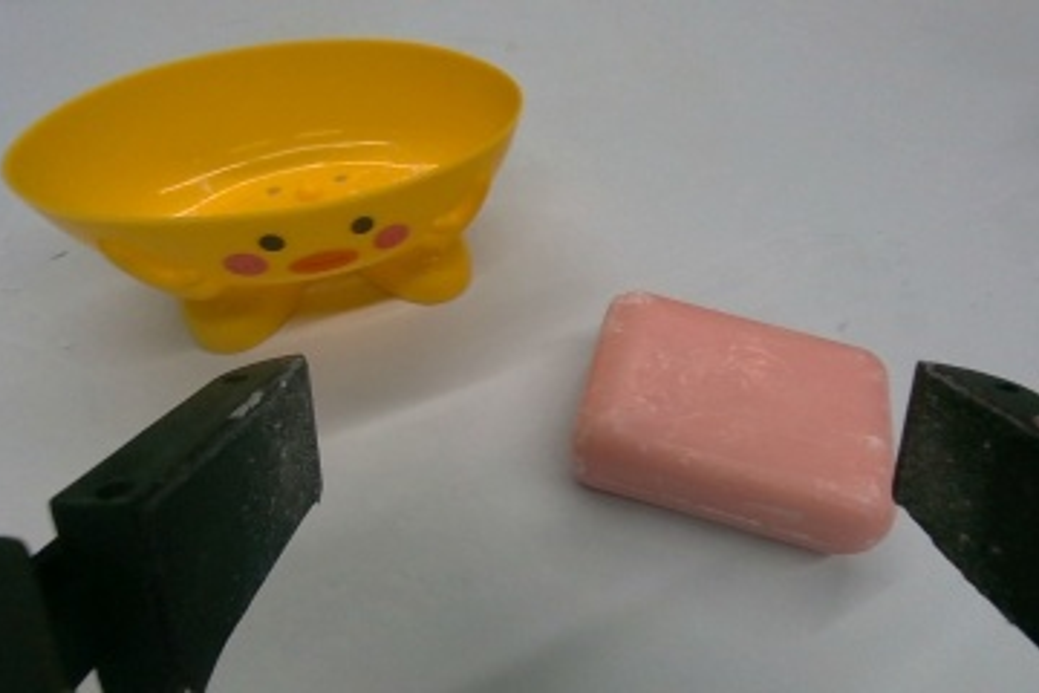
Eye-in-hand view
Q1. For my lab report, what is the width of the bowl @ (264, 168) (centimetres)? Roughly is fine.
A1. about 7 centimetres

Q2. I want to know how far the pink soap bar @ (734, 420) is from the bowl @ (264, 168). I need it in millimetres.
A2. about 156 millimetres

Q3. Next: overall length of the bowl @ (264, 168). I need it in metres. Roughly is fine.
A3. about 0.11 metres

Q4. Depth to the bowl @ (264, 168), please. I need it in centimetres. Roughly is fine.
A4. about 19 centimetres

